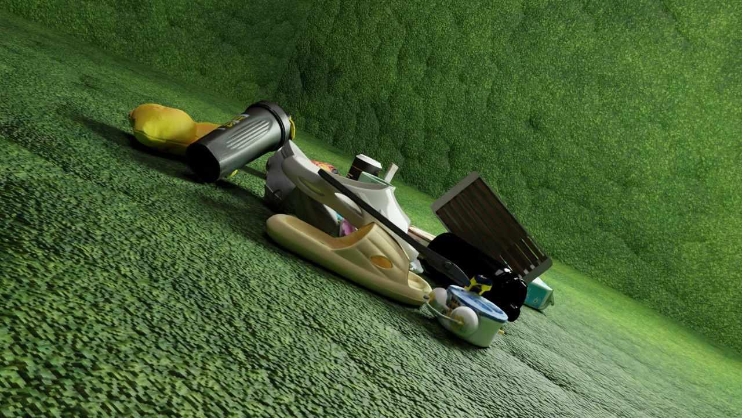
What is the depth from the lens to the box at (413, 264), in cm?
96.4
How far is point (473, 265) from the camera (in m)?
0.873
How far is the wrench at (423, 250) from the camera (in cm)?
76.5
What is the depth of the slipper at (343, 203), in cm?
84.7
